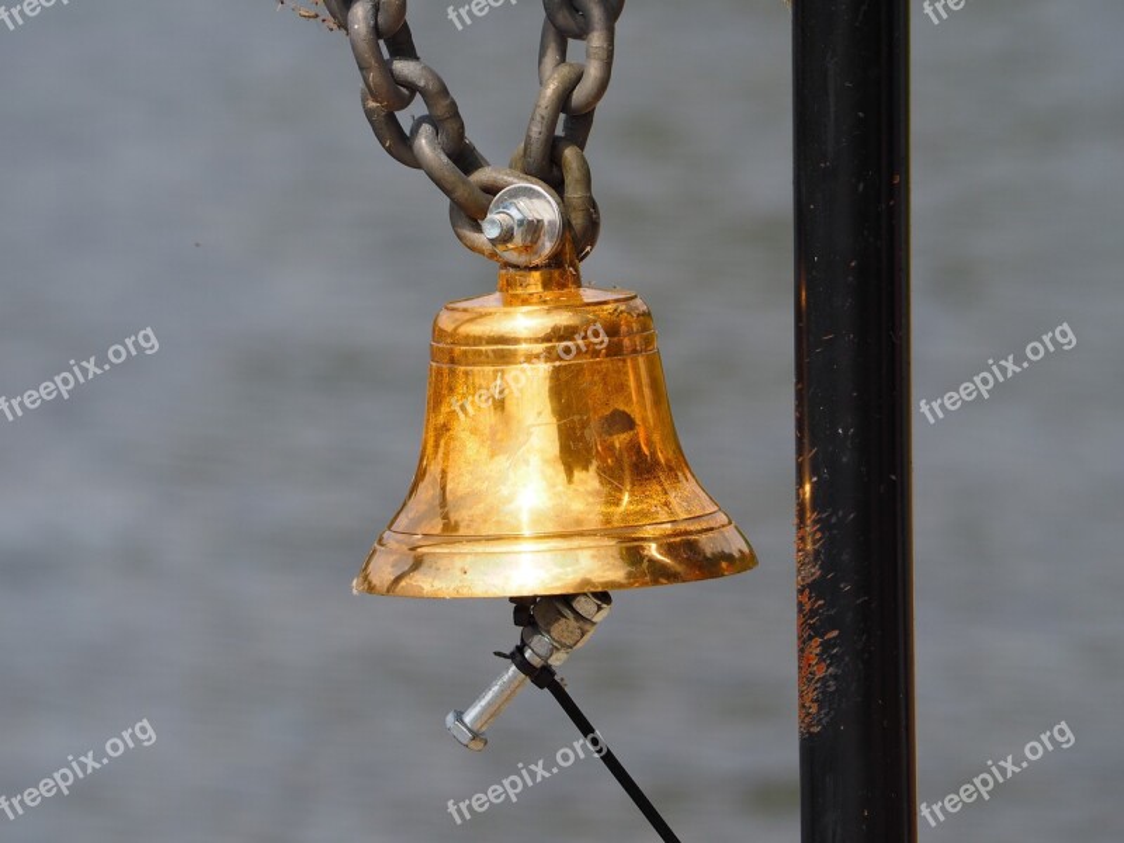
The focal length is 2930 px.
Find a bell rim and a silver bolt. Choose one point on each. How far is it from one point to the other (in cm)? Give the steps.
Bell rim: pixel (555, 561), depth ~ 107.7 cm
Silver bolt: pixel (537, 651), depth ~ 111.3 cm
Difference across the image ~ 3.7 cm
Depth difference = 111.3 - 107.7 = 3.6 cm
Total distance = sqrt(difference across the image**2 + depth difference**2) = sqrt(3.7**2 + 3.6**2) = 5.2 cm
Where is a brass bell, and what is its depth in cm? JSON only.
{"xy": [548, 455], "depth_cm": 111.0}
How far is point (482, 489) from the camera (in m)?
1.12
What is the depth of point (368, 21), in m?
1.05
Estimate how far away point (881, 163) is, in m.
1.02
